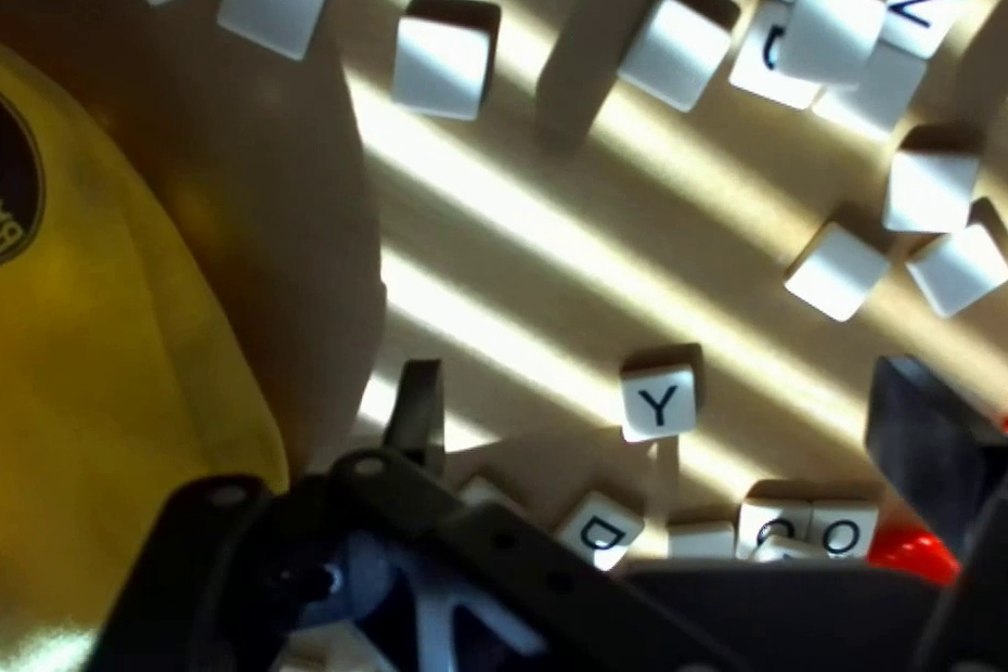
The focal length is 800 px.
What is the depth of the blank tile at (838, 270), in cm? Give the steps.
True size ≈ 1.9 cm
Edges: (813, 306), (860, 241)
Size in pixels = √((860 − 813)² + (306 − 241)²) = 80 px
Distance from the camera = focal length × true size ÷ size in pixels = 800 × 1.9 ÷ 80 = 19.0 cm
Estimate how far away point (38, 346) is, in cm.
14.9
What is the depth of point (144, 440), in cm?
16.4
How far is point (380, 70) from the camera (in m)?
0.171
